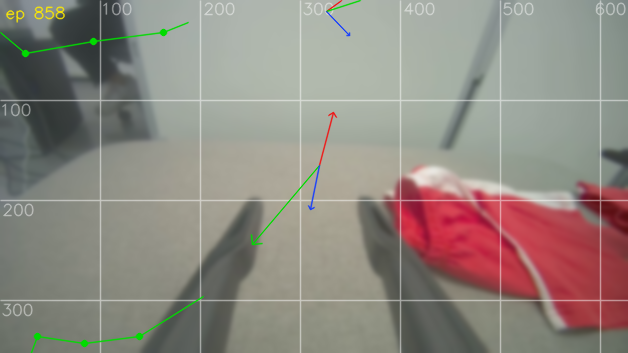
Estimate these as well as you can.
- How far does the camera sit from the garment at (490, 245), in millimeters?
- 237 millimeters.
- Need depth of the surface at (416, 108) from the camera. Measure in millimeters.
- 783 millimeters.
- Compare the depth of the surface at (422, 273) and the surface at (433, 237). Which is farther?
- The surface at (433, 237).
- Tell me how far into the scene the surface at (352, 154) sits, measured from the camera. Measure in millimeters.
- 439 millimeters.
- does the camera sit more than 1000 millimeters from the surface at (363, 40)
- No.
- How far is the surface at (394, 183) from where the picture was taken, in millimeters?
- 357 millimeters.
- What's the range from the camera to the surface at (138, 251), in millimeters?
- 221 millimeters.
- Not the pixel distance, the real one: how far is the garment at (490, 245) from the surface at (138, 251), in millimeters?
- 344 millimeters.
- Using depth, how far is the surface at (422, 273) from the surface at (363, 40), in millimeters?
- 747 millimeters.
